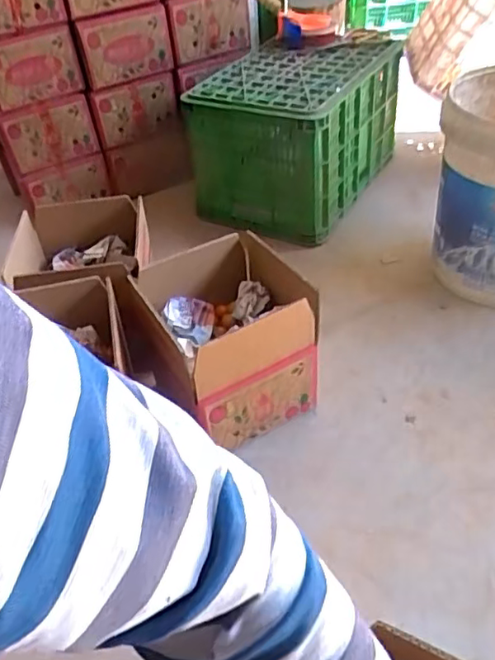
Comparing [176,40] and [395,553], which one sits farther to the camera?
[176,40]

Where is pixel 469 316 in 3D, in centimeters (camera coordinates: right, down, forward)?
(41.4, -2.5, 110.1)

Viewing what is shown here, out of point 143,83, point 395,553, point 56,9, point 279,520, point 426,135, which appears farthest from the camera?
point 426,135

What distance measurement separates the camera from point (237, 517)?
0.877 ft

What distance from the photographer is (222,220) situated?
4.639 feet

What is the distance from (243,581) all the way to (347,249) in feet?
3.500

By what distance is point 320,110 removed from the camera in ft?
3.719

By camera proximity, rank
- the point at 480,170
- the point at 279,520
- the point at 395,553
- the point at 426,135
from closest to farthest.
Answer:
the point at 279,520 → the point at 395,553 → the point at 480,170 → the point at 426,135

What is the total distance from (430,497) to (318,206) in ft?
2.215

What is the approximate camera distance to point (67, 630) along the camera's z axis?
0.220 meters

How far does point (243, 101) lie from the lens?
123.6cm

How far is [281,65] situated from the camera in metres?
1.288

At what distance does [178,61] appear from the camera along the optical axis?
53.66 inches

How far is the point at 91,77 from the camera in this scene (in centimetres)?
128.5

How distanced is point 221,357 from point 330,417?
0.234m

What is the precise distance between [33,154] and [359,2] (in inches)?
53.96

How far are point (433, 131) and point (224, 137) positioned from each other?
2.280ft

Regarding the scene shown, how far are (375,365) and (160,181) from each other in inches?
29.51

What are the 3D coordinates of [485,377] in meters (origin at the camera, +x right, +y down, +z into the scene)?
(0.395, 0.078, 0.979)

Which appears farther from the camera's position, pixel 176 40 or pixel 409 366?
pixel 176 40

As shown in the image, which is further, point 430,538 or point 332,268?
point 332,268

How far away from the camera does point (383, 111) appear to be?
1.406m

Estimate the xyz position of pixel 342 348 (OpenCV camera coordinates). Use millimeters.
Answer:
(173, 34, 1067)
